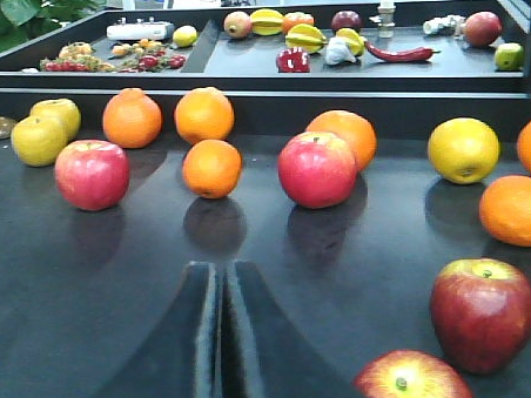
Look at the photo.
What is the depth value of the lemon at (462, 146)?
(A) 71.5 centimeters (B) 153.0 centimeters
(A)
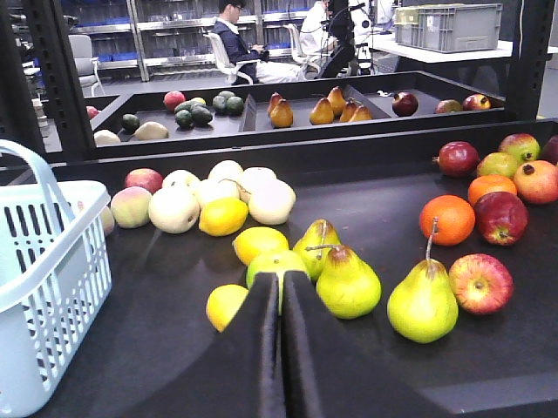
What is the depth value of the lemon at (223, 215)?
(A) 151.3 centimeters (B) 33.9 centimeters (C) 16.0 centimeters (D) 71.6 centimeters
(D)
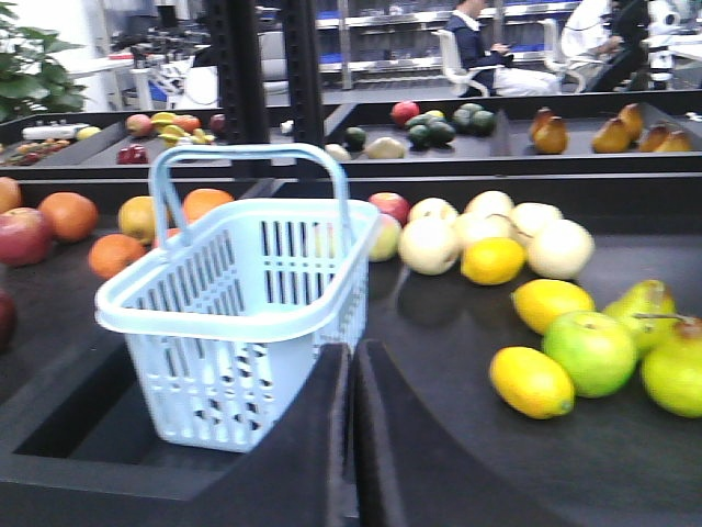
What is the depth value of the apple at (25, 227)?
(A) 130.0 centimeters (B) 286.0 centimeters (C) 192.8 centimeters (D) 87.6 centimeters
(D)
